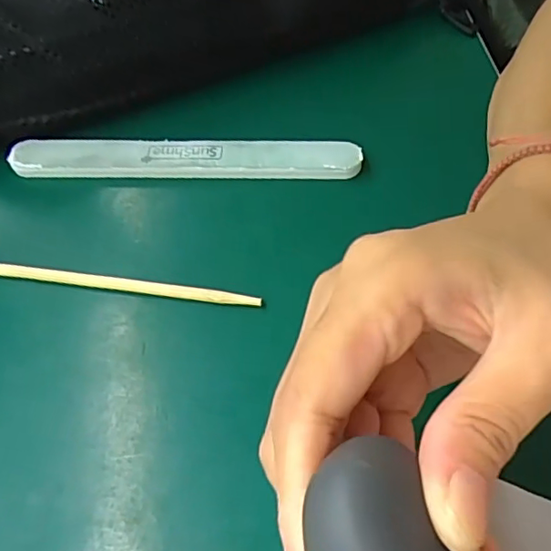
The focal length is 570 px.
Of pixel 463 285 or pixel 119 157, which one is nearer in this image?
pixel 463 285

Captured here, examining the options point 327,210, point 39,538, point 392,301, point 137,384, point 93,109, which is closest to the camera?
point 392,301

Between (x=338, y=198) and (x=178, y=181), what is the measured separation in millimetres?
81

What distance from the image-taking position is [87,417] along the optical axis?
0.228 meters

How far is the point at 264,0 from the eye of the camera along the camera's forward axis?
319 millimetres

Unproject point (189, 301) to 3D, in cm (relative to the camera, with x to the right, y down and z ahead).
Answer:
(-3.7, 1.2, 25.2)

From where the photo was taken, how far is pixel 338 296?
0.141 metres

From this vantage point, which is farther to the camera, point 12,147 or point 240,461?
point 12,147

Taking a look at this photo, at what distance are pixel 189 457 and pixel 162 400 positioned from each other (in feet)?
0.088

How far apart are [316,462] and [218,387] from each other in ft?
0.354

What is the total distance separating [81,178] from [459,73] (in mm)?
220

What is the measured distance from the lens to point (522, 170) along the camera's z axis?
0.645ft

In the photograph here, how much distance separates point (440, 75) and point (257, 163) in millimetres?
133

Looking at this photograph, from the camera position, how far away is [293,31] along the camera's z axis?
0.327 metres

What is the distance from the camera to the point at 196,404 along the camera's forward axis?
22.8 cm

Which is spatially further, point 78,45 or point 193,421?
point 78,45

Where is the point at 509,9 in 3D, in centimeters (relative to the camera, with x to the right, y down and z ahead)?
(48.6, -55.0, 116.0)

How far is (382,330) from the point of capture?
0.135 meters

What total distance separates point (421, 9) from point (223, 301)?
22.8cm

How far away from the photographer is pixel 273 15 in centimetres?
32.3

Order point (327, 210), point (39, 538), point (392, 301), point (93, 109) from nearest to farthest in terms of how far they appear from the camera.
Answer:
point (392, 301)
point (39, 538)
point (327, 210)
point (93, 109)

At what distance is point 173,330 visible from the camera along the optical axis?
24.7 cm

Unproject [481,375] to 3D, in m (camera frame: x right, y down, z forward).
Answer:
(0.050, 0.024, 0.134)
